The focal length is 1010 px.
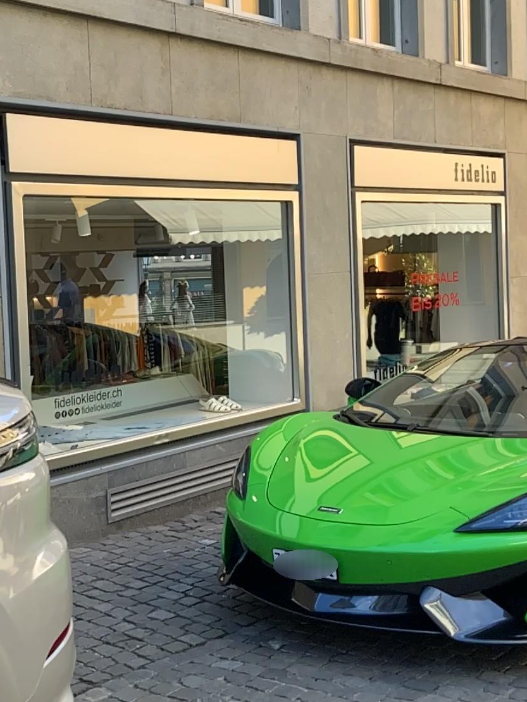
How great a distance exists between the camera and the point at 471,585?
3.94 m

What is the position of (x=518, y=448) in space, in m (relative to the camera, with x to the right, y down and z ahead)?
(1.07, 0.41, 4.34)

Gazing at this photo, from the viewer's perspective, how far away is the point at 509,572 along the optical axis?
12.6 feet

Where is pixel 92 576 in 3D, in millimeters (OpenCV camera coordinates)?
(-825, 1080, 4899)

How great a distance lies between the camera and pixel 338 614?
4345 millimetres

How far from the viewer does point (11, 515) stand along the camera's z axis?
7.76ft

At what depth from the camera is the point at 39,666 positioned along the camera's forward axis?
8.10ft

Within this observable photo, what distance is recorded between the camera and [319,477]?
432 centimetres

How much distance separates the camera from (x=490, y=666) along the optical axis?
3.82m

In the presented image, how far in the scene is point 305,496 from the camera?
4.20 metres

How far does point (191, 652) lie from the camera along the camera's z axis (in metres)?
3.99

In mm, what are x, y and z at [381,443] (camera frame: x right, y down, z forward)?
(528, 415, 4622)
